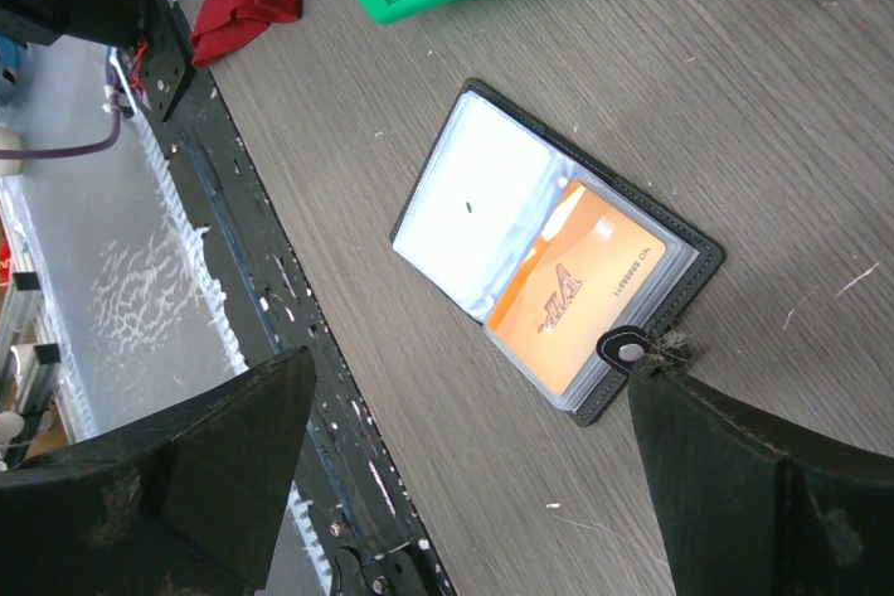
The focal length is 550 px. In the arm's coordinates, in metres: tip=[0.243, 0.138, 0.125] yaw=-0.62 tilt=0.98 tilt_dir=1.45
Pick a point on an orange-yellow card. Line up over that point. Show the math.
Orange-yellow card: pixel (594, 255)
Going straight down, the gripper lands at: (611, 330)
Offset right in the picture ≈ -0.008 m
Offset up in the picture ≈ 0.032 m
Picture right, in the arm's axes = (cos(yaw), sin(yaw)) = (cos(-0.62), sin(-0.62)) = (0.814, -0.581)
Picture up, in the arm's axes = (-sin(yaw), cos(yaw)) = (0.581, 0.814)
Move = offset right · picture right + offset up · picture up = -0.008 · (0.814, -0.581) + 0.032 · (0.581, 0.814) = (0.012, 0.031) m
New position = tip + move = (0.243, 0.138) + (0.012, 0.031) = (0.255, 0.169) m
Distance to move = √(0.012² + 0.031²) = 0.033 m
Lined up already (within 0.02 m)? 0.033 ≥ 0.02, so no
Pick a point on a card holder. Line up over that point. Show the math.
Card holder: pixel (565, 221)
Going straight down, the gripper lands at: (611, 330)
Offset right in the picture ≈ -0.023 m
Offset up in the picture ≈ 0.048 m
Picture right, in the arm's axes = (cos(yaw), sin(yaw)) = (cos(-0.62), sin(-0.62)) = (0.814, -0.581)
Picture up, in the arm's axes = (-sin(yaw), cos(yaw)) = (0.581, 0.814)
Move = offset right · picture right + offset up · picture up = -0.023 · (0.814, -0.581) + 0.048 · (0.581, 0.814) = (0.009, 0.052) m
New position = tip + move = (0.243, 0.138) + (0.009, 0.052) = (0.252, 0.190) m
Distance to move = √(0.009² + 0.052²) = 0.053 m
Lined up already (within 0.02 m)? 0.053 ≥ 0.02, so no
